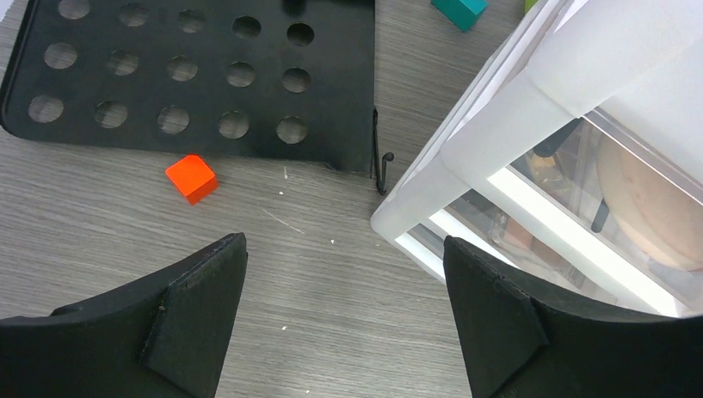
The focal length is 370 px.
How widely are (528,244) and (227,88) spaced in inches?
9.31

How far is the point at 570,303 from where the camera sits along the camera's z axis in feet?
0.257

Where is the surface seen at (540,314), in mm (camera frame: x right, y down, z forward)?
(38, 23, 74)

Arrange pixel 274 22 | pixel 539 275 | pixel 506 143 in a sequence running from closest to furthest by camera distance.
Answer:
pixel 506 143, pixel 539 275, pixel 274 22

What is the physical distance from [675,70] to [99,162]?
32.0 centimetres

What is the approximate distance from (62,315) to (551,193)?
18.3 cm

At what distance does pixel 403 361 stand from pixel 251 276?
0.127 metres

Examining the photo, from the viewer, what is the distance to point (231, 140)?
27.2cm

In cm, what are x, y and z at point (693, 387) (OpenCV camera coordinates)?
(4.2, 2.3, 4.5)

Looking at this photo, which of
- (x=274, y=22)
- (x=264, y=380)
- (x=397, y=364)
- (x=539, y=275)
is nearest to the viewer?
(x=539, y=275)

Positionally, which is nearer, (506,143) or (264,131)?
(506,143)

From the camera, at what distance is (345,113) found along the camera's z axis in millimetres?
292

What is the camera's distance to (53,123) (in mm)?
255

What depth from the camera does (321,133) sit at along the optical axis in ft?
0.928

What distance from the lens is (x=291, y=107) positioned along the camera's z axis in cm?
28.6

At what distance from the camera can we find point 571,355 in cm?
6.4

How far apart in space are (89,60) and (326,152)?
0.618 ft

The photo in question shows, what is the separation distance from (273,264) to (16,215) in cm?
17.5

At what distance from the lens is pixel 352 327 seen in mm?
272

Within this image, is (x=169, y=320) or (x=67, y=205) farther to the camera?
(x=67, y=205)

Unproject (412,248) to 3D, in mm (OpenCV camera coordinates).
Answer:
(47, 38, 285)

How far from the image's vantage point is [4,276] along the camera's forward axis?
23.5cm

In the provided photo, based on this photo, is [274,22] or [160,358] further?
[274,22]
